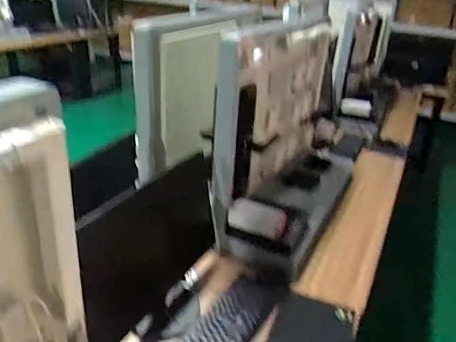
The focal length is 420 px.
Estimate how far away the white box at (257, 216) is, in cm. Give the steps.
Edges: (228, 209), (285, 226)
Actual span ~ 18.5 cm
Apparent span = sqrt((285 - 228)**2 + (226 - 209)**2) = 59 px
Depth = focal length * actual span / apparent span = 420 * 18.5 / 59 = 131.7 cm
